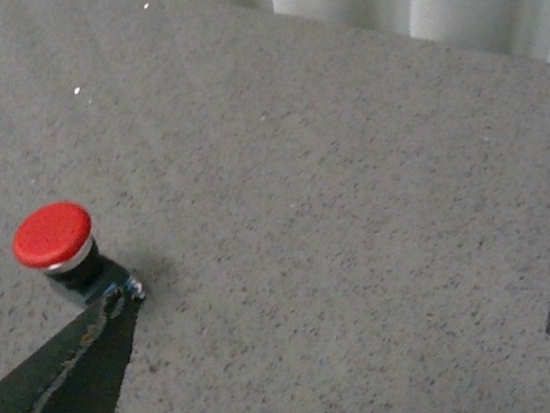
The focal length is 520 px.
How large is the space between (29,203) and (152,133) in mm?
103

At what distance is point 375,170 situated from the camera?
35.3 cm

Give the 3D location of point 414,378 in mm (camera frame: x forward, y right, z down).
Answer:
(260, 69, 85)

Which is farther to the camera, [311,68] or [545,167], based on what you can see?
[311,68]

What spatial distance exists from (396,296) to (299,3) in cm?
31.9

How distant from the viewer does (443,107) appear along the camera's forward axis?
0.383 meters

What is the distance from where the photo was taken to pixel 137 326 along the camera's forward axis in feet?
0.986

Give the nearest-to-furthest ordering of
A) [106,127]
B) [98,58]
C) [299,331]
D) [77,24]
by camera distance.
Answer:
[299,331], [106,127], [98,58], [77,24]

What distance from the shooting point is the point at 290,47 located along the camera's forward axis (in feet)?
1.518

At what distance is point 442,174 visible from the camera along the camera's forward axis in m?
0.343

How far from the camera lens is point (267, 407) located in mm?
262

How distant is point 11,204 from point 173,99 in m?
0.150

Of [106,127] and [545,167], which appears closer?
[545,167]

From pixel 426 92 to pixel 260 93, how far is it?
132 millimetres

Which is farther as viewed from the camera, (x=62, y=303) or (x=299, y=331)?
(x=62, y=303)

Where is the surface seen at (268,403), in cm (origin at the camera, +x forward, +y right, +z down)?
(26.3, -0.3, 9.8)

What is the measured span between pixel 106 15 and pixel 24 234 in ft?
1.238

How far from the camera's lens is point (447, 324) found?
0.276 meters

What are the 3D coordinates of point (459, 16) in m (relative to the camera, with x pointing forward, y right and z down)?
(0.431, 0.156, -0.162)

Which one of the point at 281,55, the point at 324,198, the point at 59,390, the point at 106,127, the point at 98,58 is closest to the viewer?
the point at 59,390

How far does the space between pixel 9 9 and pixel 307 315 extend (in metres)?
0.528

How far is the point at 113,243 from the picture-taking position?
34.4 cm

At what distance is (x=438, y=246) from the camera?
12.11 inches
